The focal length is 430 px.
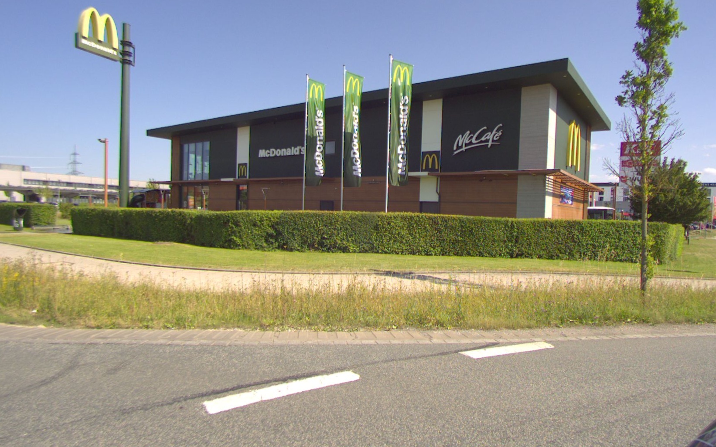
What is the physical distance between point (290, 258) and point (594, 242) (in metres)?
12.3

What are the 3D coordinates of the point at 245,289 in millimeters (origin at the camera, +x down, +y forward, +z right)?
(1172, 7976, -2077)

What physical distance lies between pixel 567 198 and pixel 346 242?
56.3ft

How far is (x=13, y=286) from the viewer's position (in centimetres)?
778

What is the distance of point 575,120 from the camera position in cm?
2749

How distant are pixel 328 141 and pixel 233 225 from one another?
17989 millimetres

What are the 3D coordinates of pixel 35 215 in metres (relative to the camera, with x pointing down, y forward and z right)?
(-0.59, 30.91, -22.95)

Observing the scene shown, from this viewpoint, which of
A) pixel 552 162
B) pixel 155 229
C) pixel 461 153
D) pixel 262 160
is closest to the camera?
pixel 155 229

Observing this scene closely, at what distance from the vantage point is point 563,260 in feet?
54.1

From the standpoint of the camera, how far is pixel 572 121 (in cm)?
2749

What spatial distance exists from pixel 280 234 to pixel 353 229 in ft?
9.53

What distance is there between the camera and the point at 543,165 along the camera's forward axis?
24224 mm

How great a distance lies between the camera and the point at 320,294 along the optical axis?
315 inches

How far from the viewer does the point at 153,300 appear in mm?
7442

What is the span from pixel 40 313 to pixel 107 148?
24.6m

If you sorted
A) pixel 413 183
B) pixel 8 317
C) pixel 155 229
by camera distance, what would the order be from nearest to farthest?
pixel 8 317 → pixel 155 229 → pixel 413 183

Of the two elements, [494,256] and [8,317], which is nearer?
[8,317]

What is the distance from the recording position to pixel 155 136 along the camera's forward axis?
45.8 meters

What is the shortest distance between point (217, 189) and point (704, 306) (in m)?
38.7

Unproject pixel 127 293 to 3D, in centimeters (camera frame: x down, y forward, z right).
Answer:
(125, 799, -424)

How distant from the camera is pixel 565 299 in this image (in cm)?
746

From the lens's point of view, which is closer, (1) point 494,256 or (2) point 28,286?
(2) point 28,286
